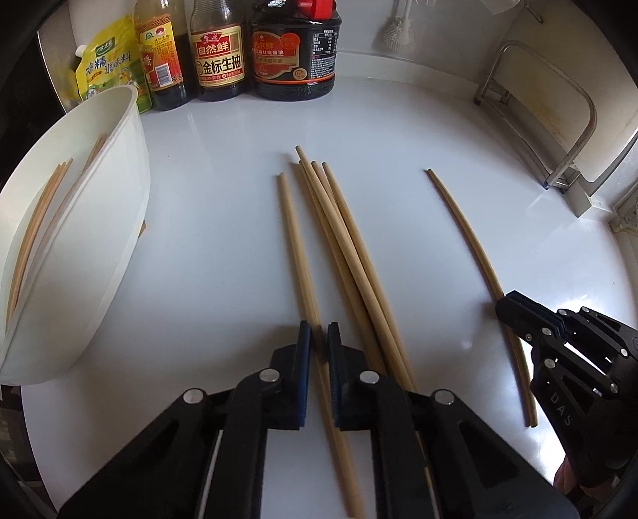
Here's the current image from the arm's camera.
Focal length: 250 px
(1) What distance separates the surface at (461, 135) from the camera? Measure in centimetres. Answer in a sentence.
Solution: From the look of it, the surface at (461, 135) is 23.6 centimeters from the camera.
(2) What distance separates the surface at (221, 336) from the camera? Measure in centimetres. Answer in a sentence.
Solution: From the look of it, the surface at (221, 336) is 12.5 centimeters from the camera.
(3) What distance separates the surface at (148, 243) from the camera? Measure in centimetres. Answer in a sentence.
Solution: From the look of it, the surface at (148, 243) is 14.5 centimeters from the camera.
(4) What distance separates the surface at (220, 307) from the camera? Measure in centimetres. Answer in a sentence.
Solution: From the look of it, the surface at (220, 307) is 13.2 centimeters from the camera.
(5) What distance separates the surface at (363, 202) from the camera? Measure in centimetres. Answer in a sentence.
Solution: From the look of it, the surface at (363, 202) is 17.1 centimeters from the camera.
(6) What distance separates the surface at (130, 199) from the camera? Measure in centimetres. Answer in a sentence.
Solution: From the look of it, the surface at (130, 199) is 11.6 centimeters from the camera.
